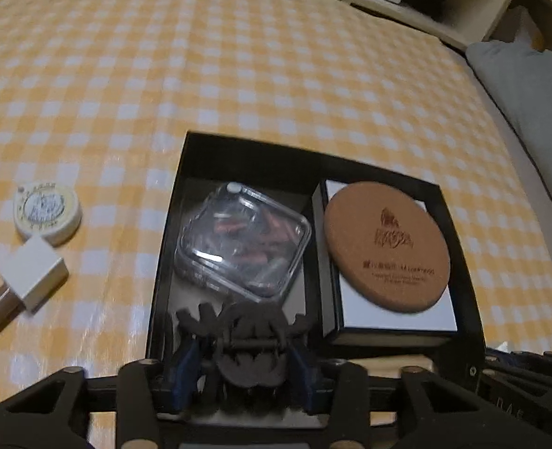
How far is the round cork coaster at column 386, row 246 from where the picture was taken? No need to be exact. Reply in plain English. The round cork coaster at column 386, row 246 sits about 22 centimetres away.
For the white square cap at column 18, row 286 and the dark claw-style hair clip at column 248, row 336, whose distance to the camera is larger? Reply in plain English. That's the white square cap.
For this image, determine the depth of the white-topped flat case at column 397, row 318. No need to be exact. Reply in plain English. Looks like 20 centimetres.
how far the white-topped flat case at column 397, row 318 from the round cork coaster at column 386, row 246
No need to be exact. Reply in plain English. Around 5 centimetres, point to point.
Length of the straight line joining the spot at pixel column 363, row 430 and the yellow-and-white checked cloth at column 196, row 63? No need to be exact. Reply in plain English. roughly 38 centimetres
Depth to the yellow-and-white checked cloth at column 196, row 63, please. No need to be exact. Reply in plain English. 36 centimetres.
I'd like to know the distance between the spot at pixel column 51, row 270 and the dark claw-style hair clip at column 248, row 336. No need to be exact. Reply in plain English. I'd say 14 centimetres.
